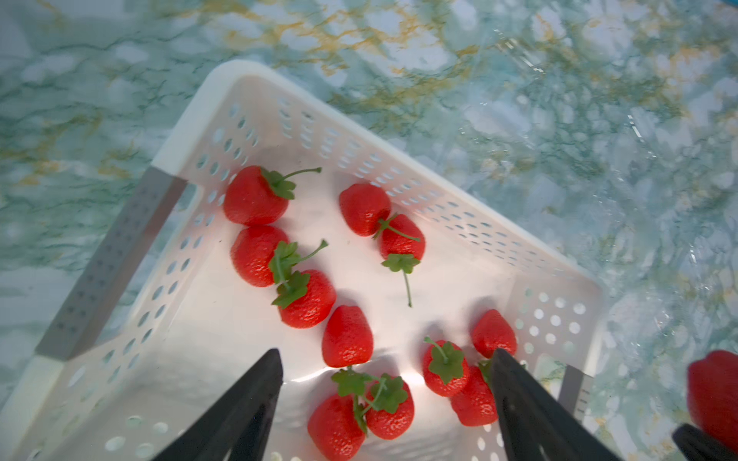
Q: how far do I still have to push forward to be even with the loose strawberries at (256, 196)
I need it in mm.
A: Approx. 99 mm
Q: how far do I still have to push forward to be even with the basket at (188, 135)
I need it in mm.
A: Approx. 61 mm
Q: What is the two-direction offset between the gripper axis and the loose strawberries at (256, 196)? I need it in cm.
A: 8.4 cm to the left and 2.1 cm up
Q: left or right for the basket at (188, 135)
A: Left
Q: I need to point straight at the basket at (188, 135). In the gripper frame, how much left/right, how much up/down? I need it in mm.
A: 90 mm to the left and 65 mm up
